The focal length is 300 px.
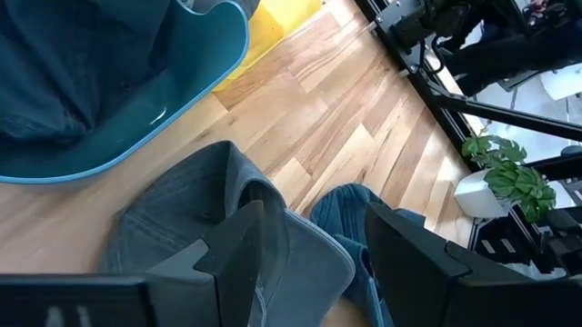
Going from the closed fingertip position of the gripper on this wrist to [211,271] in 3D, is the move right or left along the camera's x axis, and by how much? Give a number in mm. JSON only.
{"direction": "left", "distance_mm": 26}

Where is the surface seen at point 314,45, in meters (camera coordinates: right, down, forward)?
(0.031, -0.180, 0.440)

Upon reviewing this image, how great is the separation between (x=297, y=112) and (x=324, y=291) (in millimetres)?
218

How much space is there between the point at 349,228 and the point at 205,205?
17.8 cm

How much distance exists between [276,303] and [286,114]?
0.713ft

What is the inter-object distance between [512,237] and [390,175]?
441 mm

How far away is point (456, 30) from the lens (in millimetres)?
489

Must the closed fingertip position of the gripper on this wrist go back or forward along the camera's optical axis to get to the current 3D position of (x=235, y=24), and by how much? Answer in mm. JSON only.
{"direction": "forward", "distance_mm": 109}

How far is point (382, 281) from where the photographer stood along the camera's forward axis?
0.091 m

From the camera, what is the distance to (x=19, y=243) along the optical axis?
201 mm

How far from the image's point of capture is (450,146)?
1.985 ft

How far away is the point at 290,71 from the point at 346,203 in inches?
7.52

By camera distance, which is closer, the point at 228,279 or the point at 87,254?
the point at 228,279

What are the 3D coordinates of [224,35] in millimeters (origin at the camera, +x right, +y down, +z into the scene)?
(-53, -100, 226)

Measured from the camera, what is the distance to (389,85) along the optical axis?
1.747ft

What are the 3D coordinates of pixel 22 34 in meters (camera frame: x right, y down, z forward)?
(-0.168, -0.082, 0.181)

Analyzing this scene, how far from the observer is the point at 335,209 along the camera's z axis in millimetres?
356

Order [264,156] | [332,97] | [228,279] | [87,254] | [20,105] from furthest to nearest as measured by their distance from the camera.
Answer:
[332,97] → [264,156] → [87,254] → [20,105] → [228,279]

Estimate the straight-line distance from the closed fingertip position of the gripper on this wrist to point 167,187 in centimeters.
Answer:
17.4

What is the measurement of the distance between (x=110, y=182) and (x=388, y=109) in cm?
42.9

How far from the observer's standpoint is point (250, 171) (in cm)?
22.2

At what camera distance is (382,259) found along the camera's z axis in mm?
90

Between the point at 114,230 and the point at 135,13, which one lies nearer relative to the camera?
the point at 135,13

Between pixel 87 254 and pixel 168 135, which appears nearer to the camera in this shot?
pixel 87 254

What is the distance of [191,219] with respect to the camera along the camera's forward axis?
0.260 meters

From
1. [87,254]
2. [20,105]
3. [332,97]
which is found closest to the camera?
[20,105]

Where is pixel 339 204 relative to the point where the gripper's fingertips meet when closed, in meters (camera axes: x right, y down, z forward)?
(0.047, 0.028, 0.252)
